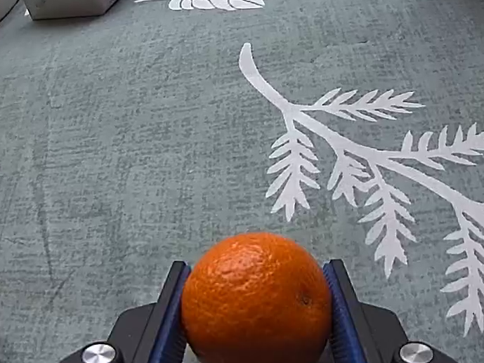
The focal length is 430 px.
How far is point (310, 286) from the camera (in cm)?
9.8
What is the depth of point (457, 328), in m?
0.12
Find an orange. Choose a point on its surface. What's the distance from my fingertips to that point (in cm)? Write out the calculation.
Where the fingertips would meet: pixel (261, 281), depth ≈ 12.9 cm
Orange: pixel (255, 308), depth ≈ 9.1 cm
Ahead = object depth - fingertip depth = 9.1 - 12.9 = -3.8 cm
Right of the fingertips ≈ -0.2 cm
Down from the fingertips ≈ -0.5 cm
Straight-line distance = sqrt(ahead^2 + right^2 + down^2) = sqrt((-3.8)^2 + (-0.2)^2 + (-0.5)^2) = 3.8 cm
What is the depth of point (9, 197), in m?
0.19
